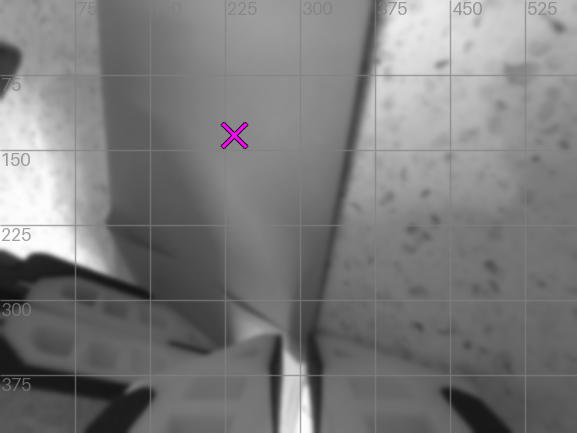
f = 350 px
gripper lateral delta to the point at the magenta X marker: 1.5 cm left
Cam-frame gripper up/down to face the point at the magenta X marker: up
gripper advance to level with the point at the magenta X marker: 2.1 cm
